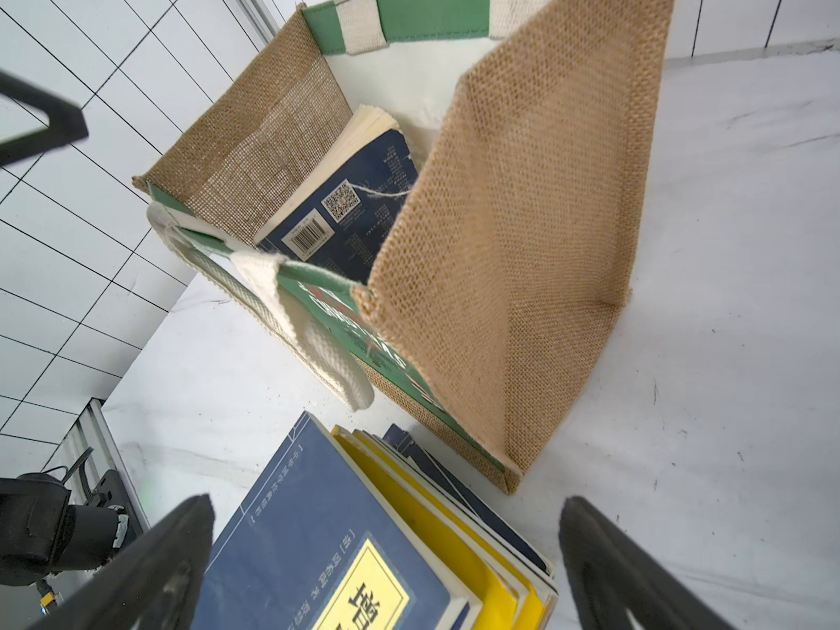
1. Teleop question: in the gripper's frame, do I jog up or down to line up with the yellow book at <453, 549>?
Shift down.
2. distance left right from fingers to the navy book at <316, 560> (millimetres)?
Best guess: 35 millimetres left.
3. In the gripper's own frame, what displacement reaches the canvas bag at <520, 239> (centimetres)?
Move the gripper 7 centimetres right, 4 centimetres up and 11 centimetres forward.
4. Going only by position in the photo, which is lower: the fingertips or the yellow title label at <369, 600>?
The yellow title label at <369, 600> is lower in the photo.
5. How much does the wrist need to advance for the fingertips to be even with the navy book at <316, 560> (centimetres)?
Roughly 4 centimetres ahead of the tips.
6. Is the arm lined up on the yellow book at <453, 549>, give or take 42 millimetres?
No
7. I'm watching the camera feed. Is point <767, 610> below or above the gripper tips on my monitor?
Point <767, 610> appears below the gripper tips in the camera image.
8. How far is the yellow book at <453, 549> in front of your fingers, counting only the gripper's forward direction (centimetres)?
Approx. 5 centimetres.
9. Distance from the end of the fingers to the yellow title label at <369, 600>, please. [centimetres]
9 centimetres in a straight line.
